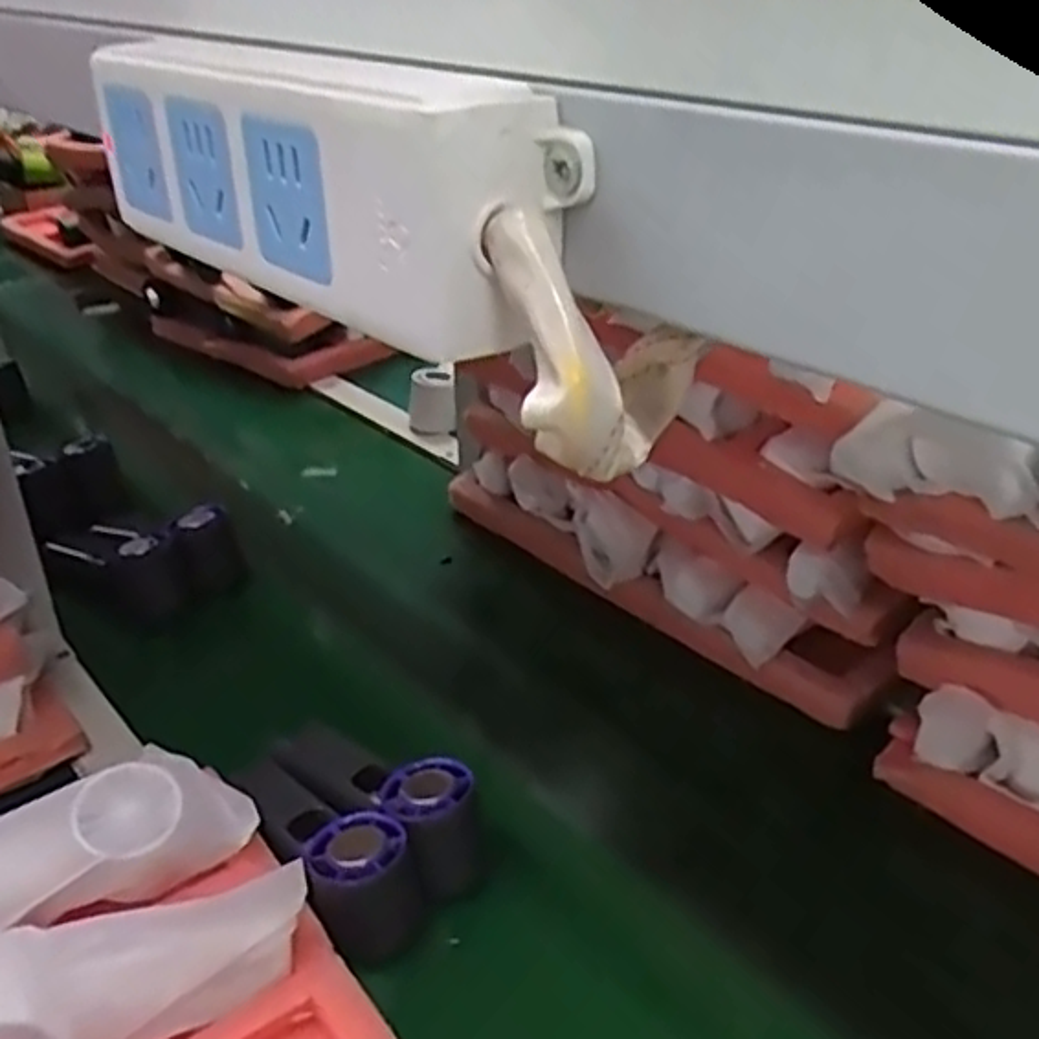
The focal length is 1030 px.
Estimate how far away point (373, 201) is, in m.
0.23
